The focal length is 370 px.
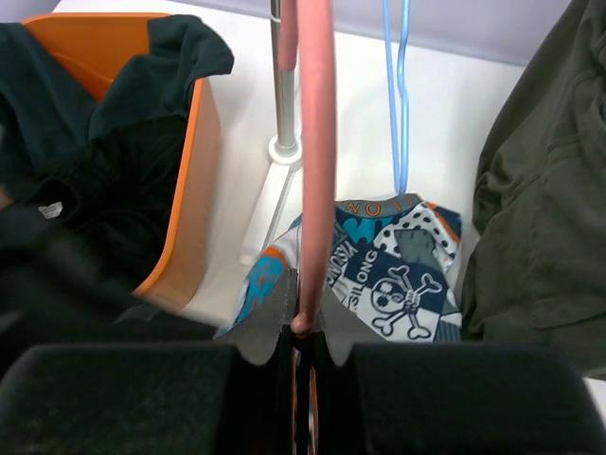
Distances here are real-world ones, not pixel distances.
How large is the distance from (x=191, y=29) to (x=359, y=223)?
306 mm

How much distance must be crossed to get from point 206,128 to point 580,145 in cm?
38.6

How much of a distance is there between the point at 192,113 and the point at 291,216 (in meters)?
0.20

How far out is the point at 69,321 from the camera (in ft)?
0.48

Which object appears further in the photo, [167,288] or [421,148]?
[421,148]

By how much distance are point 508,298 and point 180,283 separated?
339 mm

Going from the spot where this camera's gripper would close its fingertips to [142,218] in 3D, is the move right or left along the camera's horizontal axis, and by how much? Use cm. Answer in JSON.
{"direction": "left", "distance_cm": 18.8}

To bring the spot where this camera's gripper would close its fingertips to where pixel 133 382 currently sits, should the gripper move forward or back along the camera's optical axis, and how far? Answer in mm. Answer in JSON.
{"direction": "back", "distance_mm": 117}

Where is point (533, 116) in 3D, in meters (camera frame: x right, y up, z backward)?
(0.270, 0.137, -0.437)

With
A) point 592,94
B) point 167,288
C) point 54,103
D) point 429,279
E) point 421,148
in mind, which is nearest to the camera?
point 592,94

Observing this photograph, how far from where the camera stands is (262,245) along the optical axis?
506 mm

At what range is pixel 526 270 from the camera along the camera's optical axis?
1.083 feet

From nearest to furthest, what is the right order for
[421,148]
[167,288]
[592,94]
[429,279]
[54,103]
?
[592,94] → [167,288] → [429,279] → [54,103] → [421,148]

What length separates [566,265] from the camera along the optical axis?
0.27m

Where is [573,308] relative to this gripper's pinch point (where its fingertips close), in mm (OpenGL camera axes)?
(187, -34, -106)

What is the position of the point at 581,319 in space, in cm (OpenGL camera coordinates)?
(18.4, -5.9, -24.5)

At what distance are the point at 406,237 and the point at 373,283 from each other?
7.3 cm

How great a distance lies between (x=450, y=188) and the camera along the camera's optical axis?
1.805 feet

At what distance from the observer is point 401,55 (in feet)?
2.10

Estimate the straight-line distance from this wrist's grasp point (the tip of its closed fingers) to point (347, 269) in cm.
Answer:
29.5

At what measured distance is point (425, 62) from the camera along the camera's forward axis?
2.117 ft

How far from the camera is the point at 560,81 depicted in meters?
0.36

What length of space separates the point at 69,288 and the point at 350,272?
0.33 metres

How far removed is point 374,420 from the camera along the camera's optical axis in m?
0.04

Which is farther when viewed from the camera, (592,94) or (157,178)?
(157,178)

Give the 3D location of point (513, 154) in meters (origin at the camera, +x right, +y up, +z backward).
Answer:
(0.253, 0.094, -0.450)

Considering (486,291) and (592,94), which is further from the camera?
(486,291)
